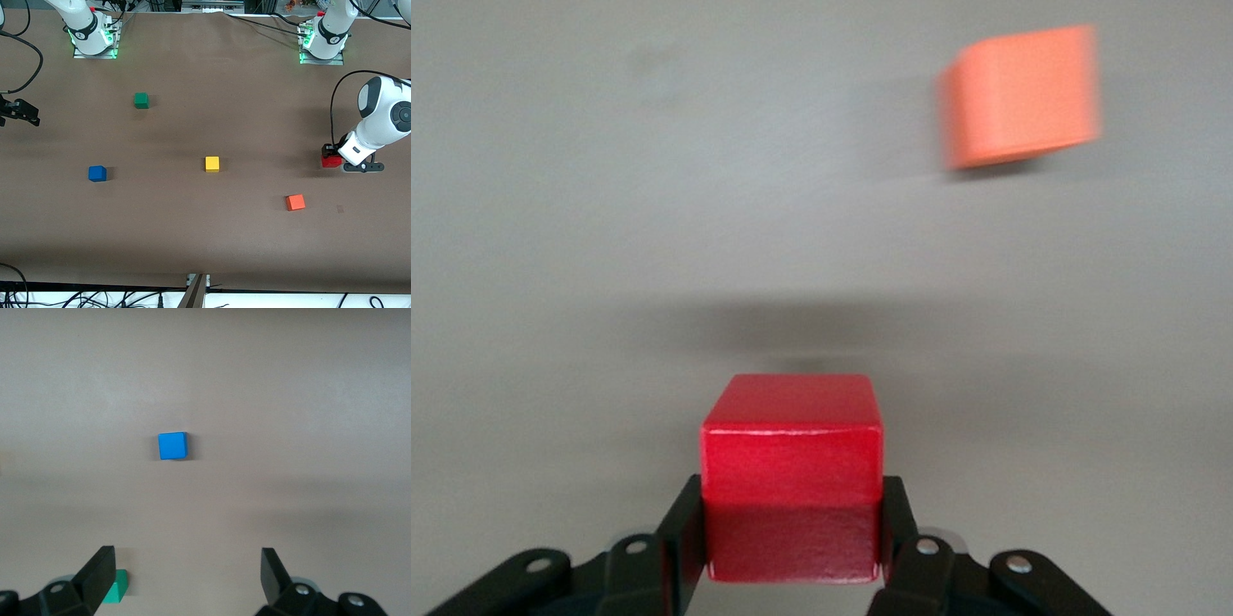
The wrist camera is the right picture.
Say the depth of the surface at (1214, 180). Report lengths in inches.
10.6in
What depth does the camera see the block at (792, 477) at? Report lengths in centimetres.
13.5cm
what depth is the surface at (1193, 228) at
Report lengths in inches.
10.8in
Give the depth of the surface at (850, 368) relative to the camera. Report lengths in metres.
0.280m
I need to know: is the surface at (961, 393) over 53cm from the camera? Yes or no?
no
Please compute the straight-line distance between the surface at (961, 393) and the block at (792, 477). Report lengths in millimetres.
173mm
